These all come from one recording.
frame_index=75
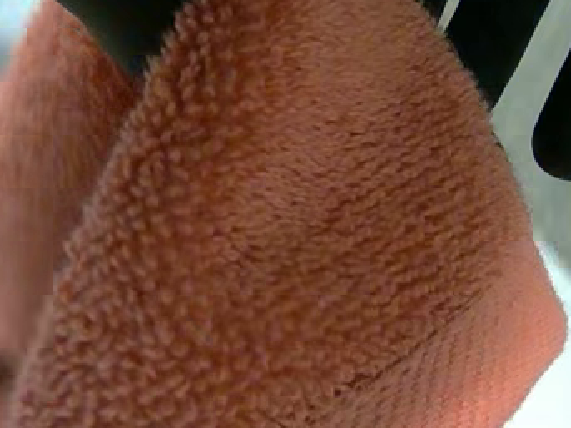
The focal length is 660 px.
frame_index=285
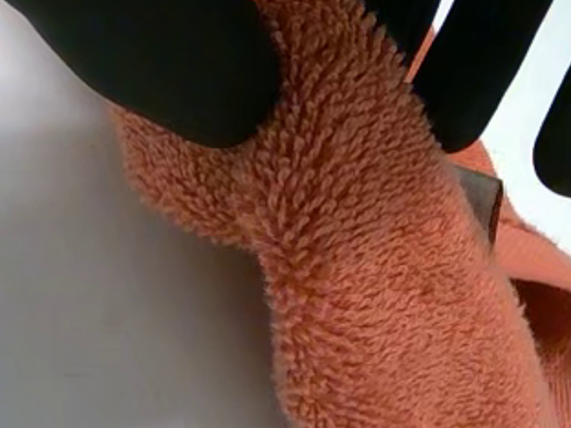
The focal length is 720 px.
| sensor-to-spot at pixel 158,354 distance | 0.166 m |
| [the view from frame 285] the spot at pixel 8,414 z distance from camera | 0.145 m |
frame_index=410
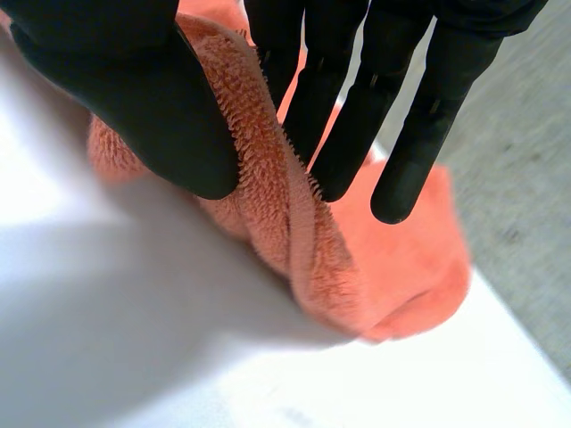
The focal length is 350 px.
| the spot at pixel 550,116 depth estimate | 0.504 m |
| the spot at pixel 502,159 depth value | 0.540 m |
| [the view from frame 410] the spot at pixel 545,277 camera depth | 0.509 m |
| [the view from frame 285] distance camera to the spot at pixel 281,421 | 0.176 m |
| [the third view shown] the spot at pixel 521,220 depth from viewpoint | 0.525 m |
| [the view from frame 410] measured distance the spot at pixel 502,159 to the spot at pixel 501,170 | 0.017 m |
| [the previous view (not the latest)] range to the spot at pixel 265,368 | 0.180 m |
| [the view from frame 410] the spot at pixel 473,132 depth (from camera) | 0.565 m |
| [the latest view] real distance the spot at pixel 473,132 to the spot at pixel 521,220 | 0.156 m |
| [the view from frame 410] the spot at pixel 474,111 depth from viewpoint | 0.564 m |
